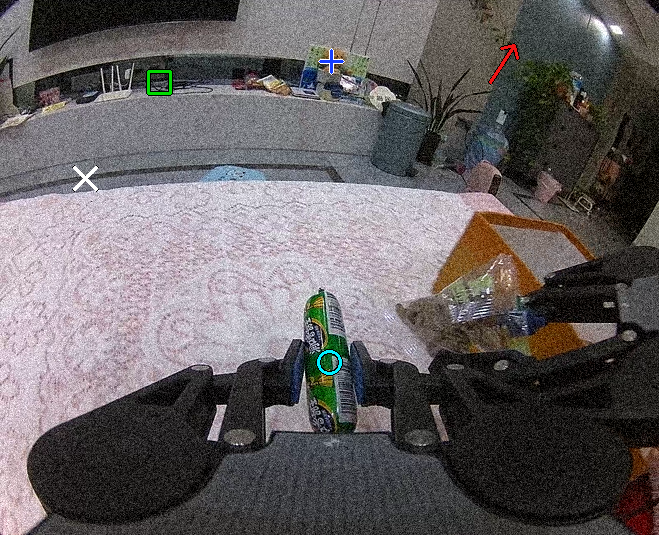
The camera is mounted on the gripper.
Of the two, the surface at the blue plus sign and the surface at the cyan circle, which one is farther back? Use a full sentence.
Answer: Measured from the camera, the farther of the surface at the blue plus sign and the surface at the cyan circle is the surface at the blue plus sign.
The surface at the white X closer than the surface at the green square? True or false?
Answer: True.
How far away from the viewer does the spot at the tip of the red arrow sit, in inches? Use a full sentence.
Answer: From where the picture was taken, the spot at the tip of the red arrow is about 60.1 inches away.
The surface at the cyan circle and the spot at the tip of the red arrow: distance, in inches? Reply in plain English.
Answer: Straight-line distance, the surface at the cyan circle to the spot at the tip of the red arrow: 105.7 inches.
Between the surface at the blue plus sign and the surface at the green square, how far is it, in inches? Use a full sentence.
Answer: The vector from the surface at the green square to the surface at the blue plus sign has a length of 38.5 inches.
